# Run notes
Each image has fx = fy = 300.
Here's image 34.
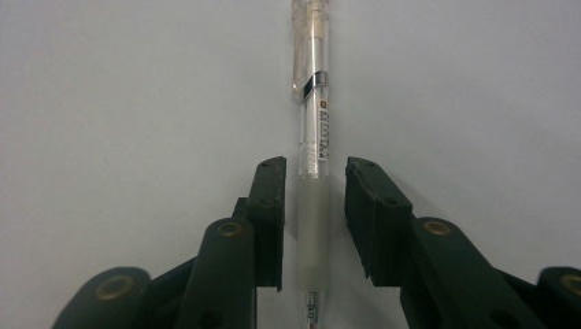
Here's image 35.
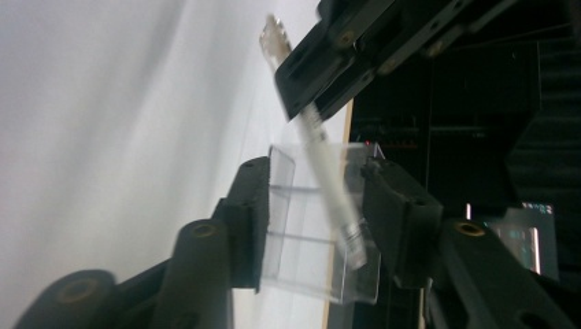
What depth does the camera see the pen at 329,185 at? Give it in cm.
Roughly 12.9 centimetres from the viewpoint.
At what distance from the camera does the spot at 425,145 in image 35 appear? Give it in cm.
I'd say 179.0 centimetres.
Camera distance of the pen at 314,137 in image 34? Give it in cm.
It's 9.7 centimetres away.
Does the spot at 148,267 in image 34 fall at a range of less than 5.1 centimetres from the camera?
no
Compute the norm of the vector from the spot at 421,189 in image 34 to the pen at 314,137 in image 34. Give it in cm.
About 5.0 centimetres.
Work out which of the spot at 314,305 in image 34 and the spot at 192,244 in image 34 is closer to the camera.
The spot at 314,305 in image 34, I think.
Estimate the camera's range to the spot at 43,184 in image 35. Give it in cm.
Maybe 12.4 centimetres.
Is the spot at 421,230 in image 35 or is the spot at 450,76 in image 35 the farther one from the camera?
The spot at 450,76 in image 35 sits farther back.
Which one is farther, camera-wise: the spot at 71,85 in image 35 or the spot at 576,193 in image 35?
The spot at 576,193 in image 35.
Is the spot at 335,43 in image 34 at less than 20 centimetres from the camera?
yes
